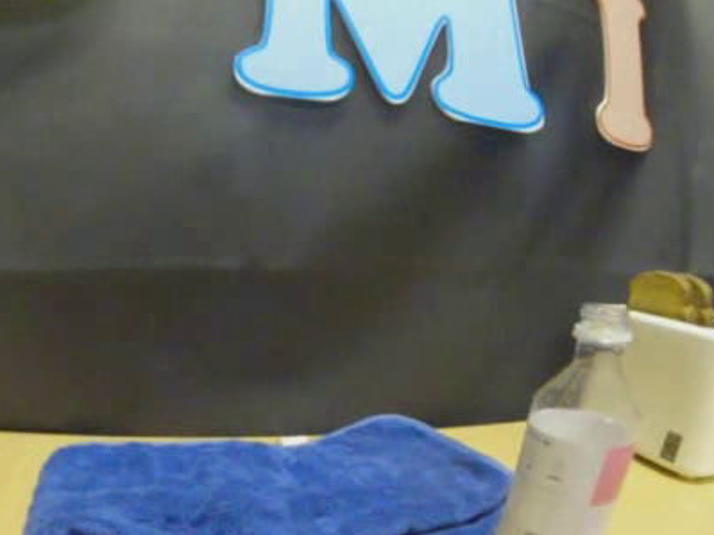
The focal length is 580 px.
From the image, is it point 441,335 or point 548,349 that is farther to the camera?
point 548,349

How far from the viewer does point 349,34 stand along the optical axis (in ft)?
1.893

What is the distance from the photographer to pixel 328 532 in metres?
0.341

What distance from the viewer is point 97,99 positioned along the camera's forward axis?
1.559 feet

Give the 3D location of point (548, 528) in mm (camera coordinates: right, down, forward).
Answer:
(109, 149, 262)

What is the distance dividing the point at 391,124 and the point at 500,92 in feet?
0.531

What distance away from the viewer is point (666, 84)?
0.805m

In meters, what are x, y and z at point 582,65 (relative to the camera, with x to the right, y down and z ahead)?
(0.329, -0.316, 0.715)

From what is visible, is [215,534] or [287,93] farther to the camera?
[287,93]

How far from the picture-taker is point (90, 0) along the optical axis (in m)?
0.462

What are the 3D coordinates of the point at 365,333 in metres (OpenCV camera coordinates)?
(0.011, 0.080, 0.613)

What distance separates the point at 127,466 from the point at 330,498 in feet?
0.520

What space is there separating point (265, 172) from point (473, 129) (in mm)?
258

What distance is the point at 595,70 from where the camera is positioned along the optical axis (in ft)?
2.379

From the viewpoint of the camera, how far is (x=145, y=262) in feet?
1.663

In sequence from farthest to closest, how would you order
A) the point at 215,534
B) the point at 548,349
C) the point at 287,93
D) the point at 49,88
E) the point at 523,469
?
the point at 548,349 → the point at 287,93 → the point at 49,88 → the point at 215,534 → the point at 523,469

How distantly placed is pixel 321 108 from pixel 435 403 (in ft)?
1.304

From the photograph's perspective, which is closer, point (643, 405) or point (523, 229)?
point (643, 405)

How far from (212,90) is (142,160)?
0.105 metres

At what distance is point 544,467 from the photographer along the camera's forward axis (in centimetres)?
26.5

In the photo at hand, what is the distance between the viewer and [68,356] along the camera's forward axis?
48.6 cm

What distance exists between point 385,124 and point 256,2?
19.9 cm

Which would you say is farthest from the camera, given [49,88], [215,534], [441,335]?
[441,335]
